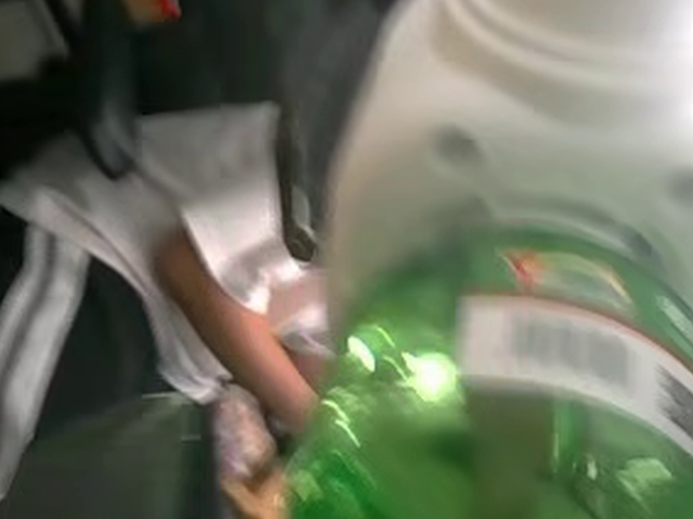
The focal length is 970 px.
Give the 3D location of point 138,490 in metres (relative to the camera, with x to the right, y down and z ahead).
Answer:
(-0.017, 0.019, 0.080)

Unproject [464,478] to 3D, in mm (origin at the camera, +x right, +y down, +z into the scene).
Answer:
(12, 22, 95)

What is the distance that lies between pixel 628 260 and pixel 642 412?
1.9 cm

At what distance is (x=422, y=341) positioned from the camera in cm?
9.7

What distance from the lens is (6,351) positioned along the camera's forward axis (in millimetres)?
936

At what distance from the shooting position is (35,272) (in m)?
0.969

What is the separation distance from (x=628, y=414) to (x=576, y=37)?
41 millimetres

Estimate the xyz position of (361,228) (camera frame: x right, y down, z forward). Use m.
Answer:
(0.002, -0.004, 0.114)

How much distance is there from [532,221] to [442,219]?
0.010m

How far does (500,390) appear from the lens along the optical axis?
9.2cm

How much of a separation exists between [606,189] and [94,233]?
0.939 meters

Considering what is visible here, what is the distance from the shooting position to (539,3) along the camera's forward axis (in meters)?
0.104

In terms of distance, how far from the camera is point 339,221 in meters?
0.117

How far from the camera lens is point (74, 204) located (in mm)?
1002

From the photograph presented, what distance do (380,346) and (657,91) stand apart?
0.131 ft

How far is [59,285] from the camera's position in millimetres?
972

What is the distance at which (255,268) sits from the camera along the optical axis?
104.7 centimetres

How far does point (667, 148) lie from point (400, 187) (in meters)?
0.029
